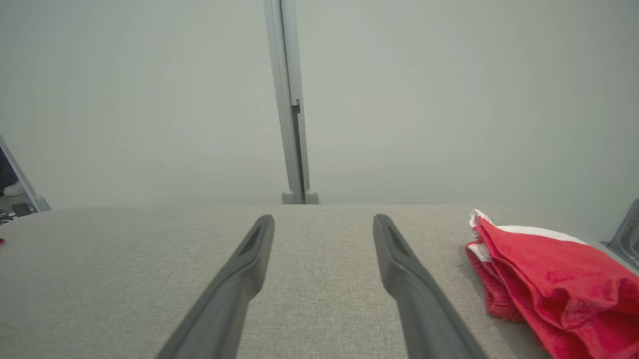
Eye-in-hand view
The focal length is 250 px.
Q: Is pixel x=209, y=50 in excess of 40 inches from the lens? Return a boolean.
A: False
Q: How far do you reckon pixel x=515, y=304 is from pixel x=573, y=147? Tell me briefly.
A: Approximately 27.5 inches.
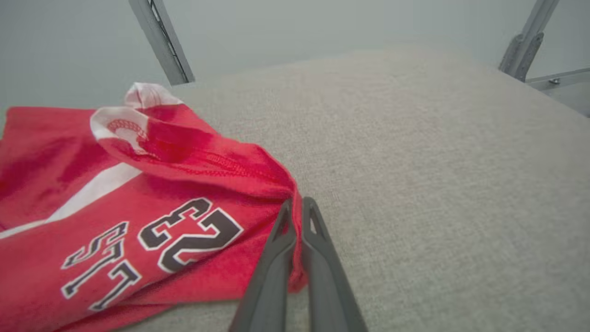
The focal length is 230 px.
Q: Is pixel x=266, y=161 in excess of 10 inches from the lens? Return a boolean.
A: False
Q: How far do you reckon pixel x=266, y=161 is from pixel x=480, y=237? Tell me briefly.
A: Approximately 4.7 inches.
